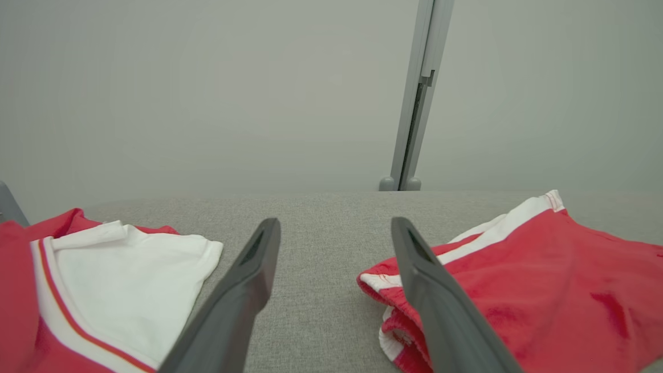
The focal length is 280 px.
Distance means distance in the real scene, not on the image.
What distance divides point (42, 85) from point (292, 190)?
56.8 centimetres

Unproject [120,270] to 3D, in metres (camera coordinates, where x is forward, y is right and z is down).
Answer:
(0.224, -0.171, 0.068)

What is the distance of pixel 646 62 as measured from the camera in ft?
2.096

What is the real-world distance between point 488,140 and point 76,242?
31.68 inches

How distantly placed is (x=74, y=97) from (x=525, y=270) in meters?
0.832

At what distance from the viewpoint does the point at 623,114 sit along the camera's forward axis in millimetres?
698

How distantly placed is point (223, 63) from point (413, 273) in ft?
2.091

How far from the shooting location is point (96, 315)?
0.618 ft

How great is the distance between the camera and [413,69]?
0.632 metres

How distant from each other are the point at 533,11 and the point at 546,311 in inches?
27.23

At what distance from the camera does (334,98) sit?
0.646m

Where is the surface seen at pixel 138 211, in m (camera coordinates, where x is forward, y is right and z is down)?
(0.353, -0.241, 0.031)

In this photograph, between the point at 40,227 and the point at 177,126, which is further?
the point at 177,126

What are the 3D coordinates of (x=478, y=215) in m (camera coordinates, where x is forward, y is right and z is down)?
(0.342, 0.185, 0.037)

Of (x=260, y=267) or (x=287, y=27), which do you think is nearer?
(x=260, y=267)

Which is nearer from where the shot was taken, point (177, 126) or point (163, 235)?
point (163, 235)

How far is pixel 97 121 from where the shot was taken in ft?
2.062

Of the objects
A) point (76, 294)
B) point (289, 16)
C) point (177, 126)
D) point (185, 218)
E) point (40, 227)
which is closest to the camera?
point (76, 294)

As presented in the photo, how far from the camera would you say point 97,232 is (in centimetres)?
23.4

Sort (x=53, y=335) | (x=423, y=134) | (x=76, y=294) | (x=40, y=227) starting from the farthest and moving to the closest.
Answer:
(x=423, y=134) > (x=40, y=227) > (x=76, y=294) > (x=53, y=335)

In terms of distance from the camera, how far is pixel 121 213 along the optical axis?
0.349 metres

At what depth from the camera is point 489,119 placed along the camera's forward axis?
69.1cm

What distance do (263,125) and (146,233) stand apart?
439 mm
